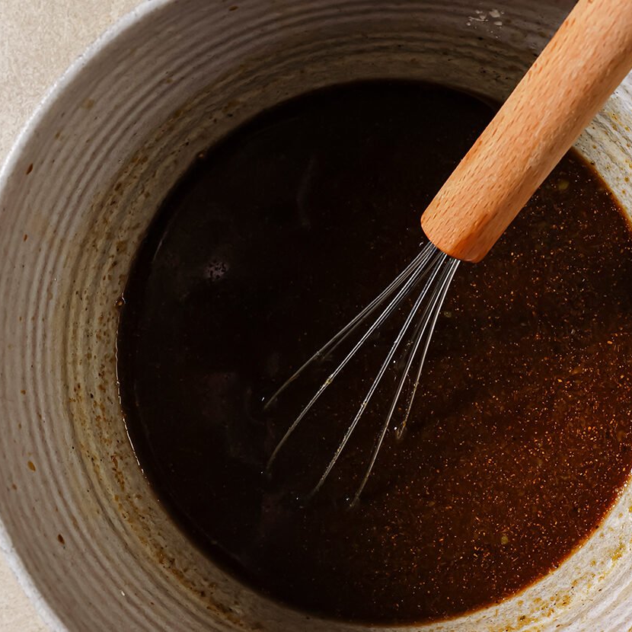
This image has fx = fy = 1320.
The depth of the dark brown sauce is 40.5 cm.
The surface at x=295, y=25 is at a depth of 38.2 cm.
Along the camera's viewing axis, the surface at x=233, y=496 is 40.9 cm out.
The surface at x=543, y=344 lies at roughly 40.6 cm from the camera.
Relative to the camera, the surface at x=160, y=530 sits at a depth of 40.5 cm.
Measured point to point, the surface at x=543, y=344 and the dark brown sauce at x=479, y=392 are 2.5 cm apart.
